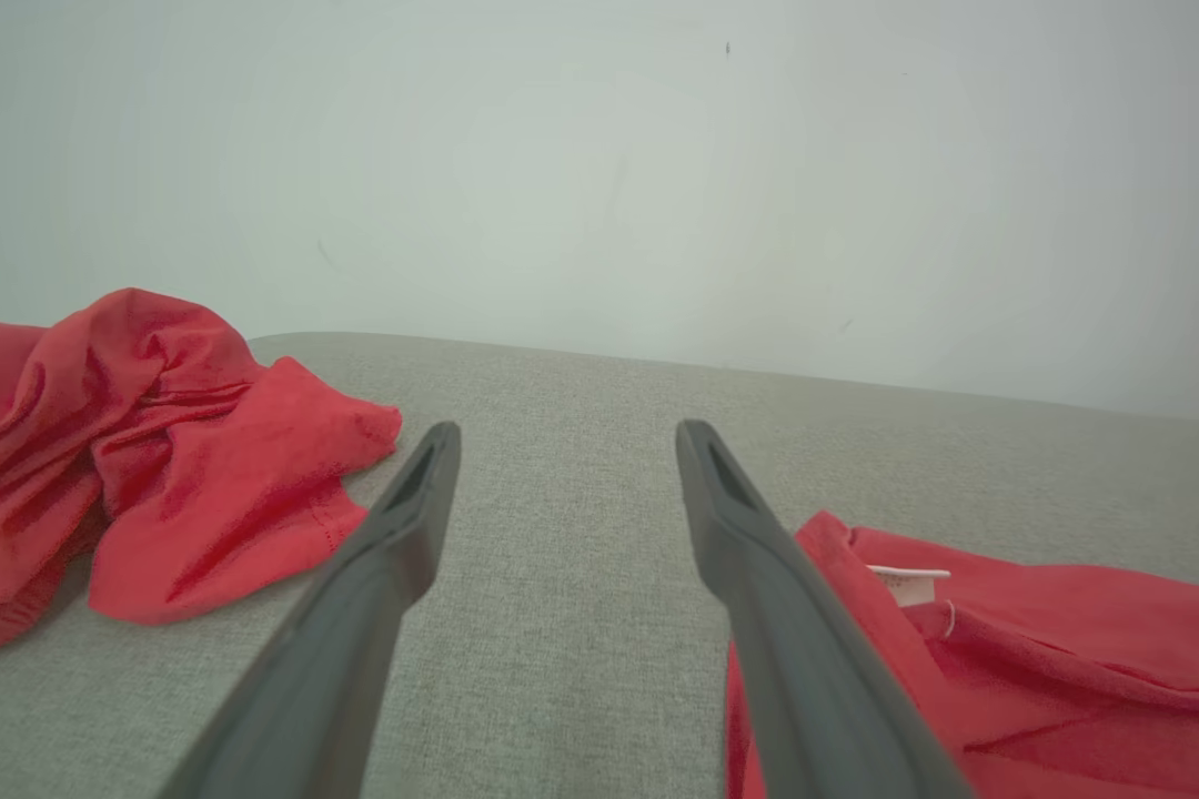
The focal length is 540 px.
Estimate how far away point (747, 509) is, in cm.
9.1
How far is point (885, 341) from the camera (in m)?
0.596
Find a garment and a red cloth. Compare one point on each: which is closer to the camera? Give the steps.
Garment: pixel (1015, 667), depth: about 18.8 cm
Red cloth: pixel (127, 467), depth: about 22.3 cm
Depths: 18.8 < 22.3
Answer: garment
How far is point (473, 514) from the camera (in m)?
0.268
